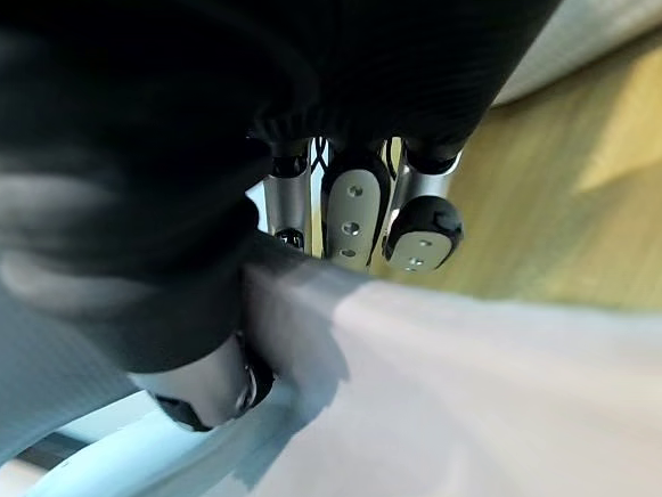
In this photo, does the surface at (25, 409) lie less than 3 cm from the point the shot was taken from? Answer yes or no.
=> no
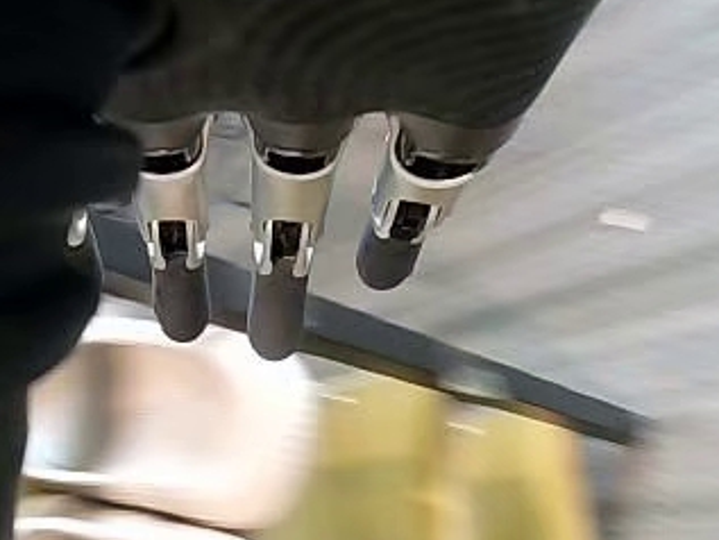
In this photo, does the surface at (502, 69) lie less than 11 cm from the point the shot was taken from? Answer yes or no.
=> yes
